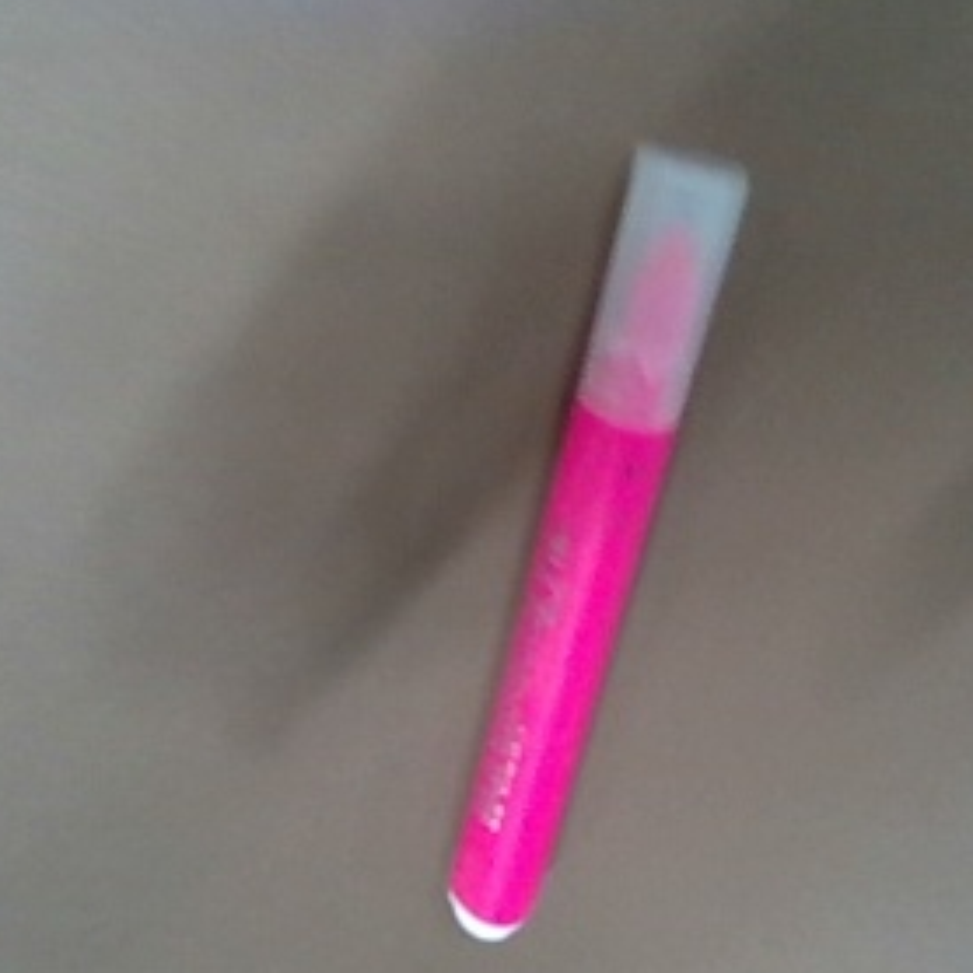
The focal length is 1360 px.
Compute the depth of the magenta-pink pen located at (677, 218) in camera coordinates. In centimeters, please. 18.3
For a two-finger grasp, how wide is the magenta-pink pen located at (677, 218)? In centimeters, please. 1.5
